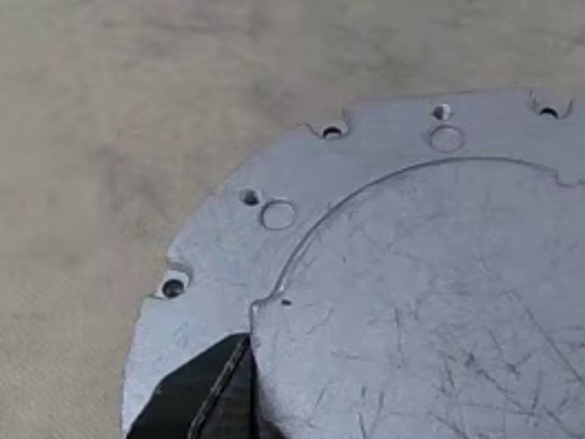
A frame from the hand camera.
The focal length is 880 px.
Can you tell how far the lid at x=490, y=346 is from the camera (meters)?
0.099 m

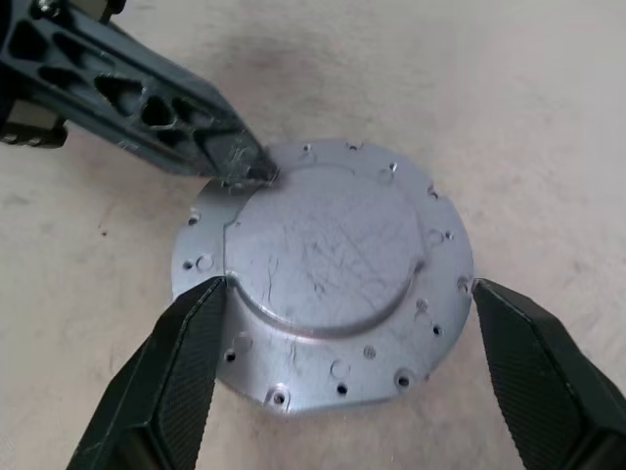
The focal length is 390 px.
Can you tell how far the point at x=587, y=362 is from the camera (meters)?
0.070 m

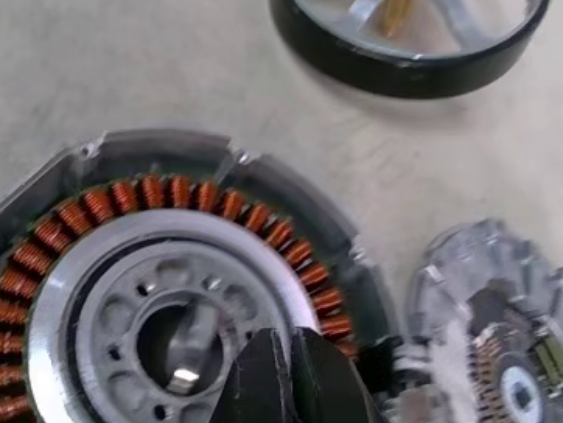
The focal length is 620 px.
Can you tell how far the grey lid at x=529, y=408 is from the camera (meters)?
0.148 m

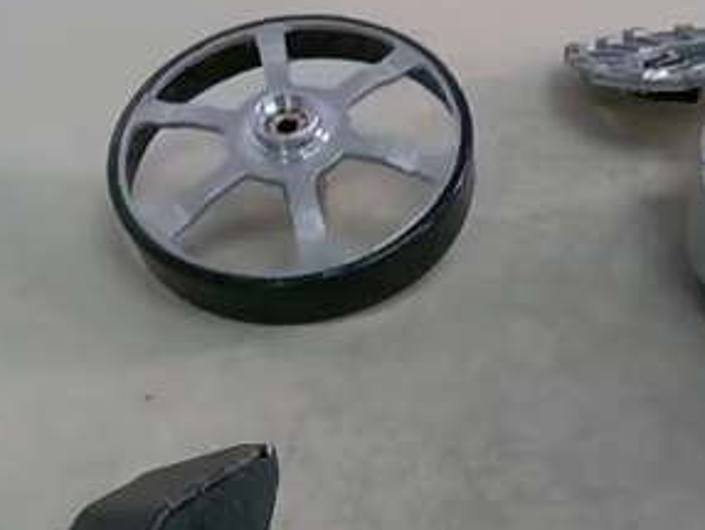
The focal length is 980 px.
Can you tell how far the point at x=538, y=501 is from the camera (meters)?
0.157 m

